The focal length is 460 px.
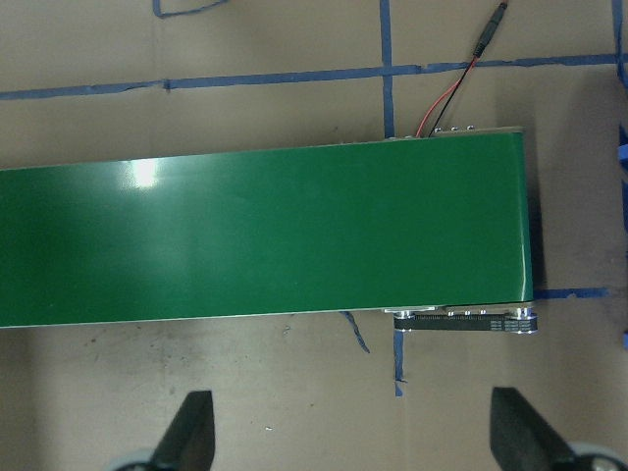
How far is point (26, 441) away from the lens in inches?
19.76

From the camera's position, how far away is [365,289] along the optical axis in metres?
0.412

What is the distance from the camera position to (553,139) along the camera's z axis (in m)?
0.469

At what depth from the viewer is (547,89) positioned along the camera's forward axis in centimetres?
47.0

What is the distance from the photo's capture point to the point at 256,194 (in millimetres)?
419

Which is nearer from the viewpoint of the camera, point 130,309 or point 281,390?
point 130,309

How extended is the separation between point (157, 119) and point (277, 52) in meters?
0.147

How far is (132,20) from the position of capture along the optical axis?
49.5 centimetres

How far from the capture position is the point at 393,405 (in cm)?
47.9

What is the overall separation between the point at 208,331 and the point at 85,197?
0.182 metres

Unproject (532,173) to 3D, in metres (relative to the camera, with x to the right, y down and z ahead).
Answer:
(0.223, -0.064, 0.471)

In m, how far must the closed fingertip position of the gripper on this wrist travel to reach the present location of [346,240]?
0.260

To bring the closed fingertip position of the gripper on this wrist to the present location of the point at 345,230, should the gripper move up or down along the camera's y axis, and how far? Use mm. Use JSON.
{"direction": "up", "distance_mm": 63}

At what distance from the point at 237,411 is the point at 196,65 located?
1.229ft

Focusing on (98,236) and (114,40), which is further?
(114,40)

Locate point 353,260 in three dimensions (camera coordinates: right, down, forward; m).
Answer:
(0.034, 0.023, 0.413)

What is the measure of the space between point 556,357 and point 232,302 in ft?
1.100

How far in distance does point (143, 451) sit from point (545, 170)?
521 millimetres

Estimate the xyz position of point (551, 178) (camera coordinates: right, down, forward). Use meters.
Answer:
(0.243, -0.059, 0.470)

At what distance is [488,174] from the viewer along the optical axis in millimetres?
408

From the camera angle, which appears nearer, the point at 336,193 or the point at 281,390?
the point at 336,193

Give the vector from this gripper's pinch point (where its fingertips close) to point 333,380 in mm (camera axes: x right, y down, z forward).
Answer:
(6, 96, 323)

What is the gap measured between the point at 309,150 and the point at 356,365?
0.230 metres

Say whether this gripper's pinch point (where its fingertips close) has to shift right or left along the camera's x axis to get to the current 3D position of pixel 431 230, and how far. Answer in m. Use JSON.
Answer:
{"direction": "right", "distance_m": 0.092}

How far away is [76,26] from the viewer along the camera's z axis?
1.634 feet
